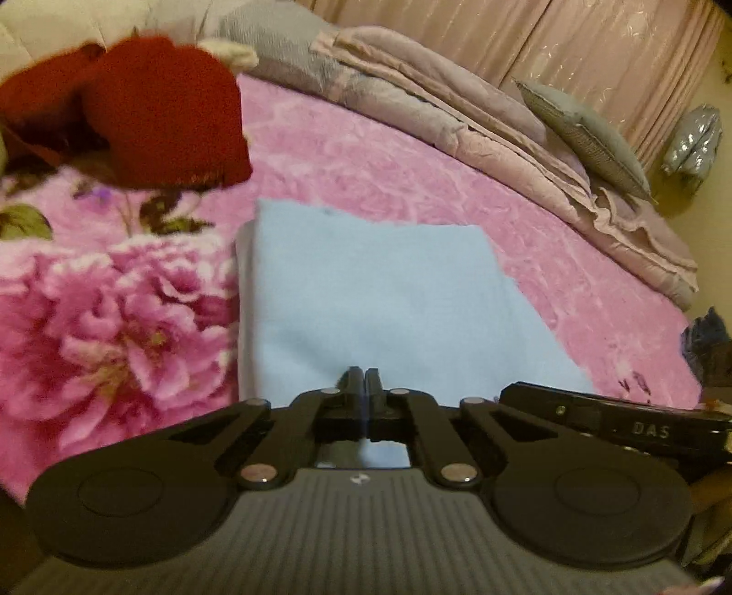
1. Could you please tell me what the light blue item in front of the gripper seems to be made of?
Soft fabric
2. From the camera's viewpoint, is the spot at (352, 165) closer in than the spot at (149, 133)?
no
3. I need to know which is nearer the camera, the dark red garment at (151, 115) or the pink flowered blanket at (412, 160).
the dark red garment
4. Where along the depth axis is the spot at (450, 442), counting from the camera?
6.9 centimeters
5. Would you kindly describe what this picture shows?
A black gripper is held in front of a folded light blue cloth, with a dark red knitted-looking item, rolled or folded bedding and a cushion behind it.
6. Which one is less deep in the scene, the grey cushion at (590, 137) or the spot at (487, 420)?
the spot at (487, 420)
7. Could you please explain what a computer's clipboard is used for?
It temporarily holds copied or cut content so that it can be pasted somewhere else.
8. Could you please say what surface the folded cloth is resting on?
It is resting on a bed with a pink floral cover.
